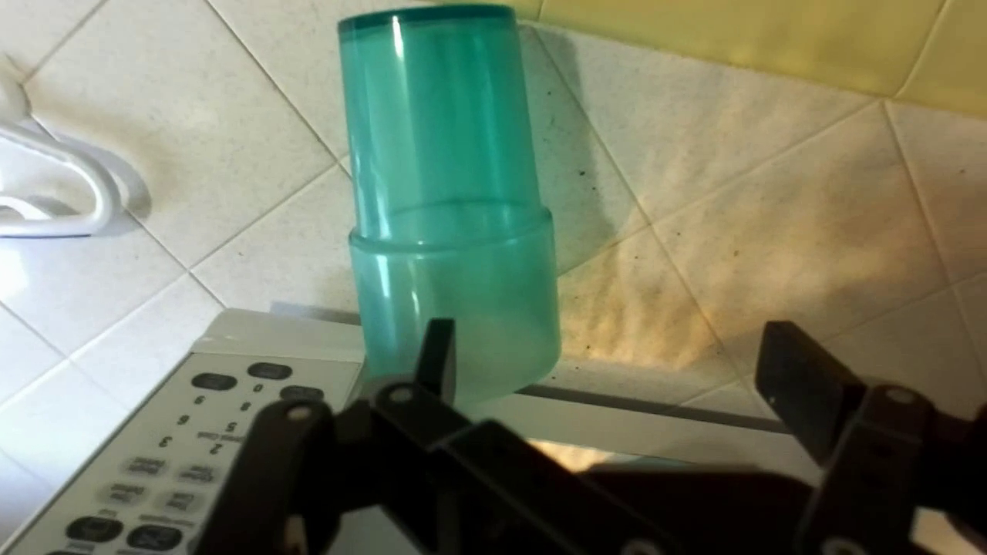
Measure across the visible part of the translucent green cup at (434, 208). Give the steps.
Real size: about 7.3 cm
Opposite edges: (356, 212), (542, 203)
Size in the image = sqrt((542 - 356)^2 + (212 - 203)^2) = 186 px
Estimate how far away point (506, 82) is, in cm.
20.4
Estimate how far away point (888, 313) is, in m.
0.29
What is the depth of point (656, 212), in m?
0.27
